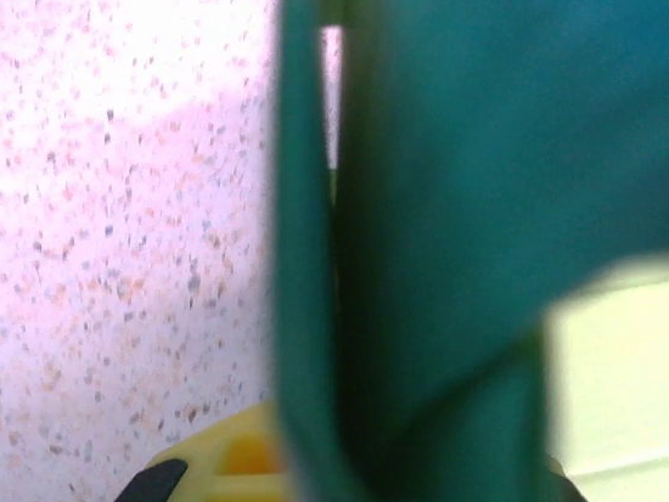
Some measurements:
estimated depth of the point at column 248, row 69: 184 millimeters
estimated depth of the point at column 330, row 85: 179 millimeters
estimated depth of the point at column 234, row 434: 71 millimeters
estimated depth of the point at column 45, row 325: 151 millimeters
